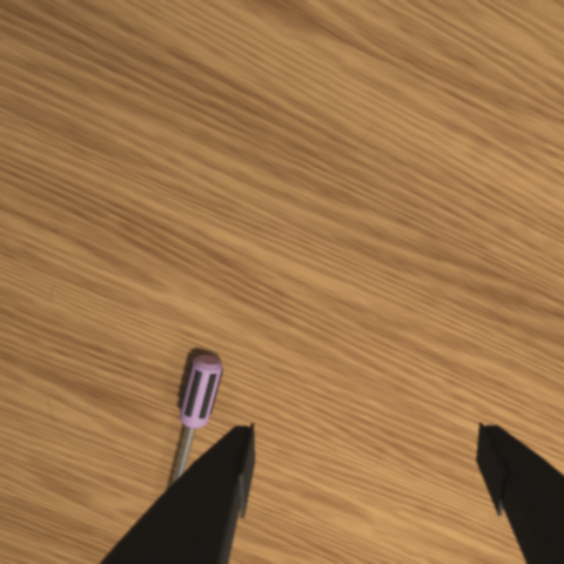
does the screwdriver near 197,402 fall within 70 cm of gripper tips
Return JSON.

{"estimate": true}

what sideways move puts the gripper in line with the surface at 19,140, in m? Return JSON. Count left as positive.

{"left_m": 0.199}

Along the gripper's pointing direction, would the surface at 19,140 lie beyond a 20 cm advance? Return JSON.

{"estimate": true}

